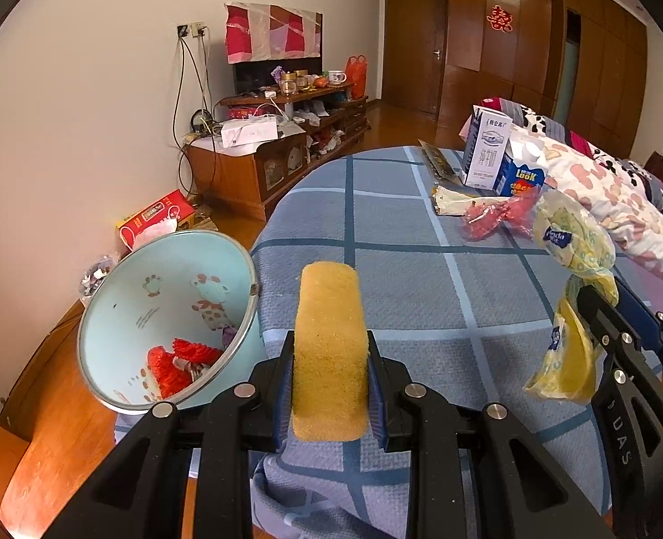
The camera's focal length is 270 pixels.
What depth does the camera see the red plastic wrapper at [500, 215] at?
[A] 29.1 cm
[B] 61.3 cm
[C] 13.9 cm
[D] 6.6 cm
[A] 29.1 cm
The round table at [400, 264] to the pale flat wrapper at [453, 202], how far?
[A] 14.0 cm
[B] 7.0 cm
[A] 14.0 cm
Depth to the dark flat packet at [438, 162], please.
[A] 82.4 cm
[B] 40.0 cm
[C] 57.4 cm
[B] 40.0 cm
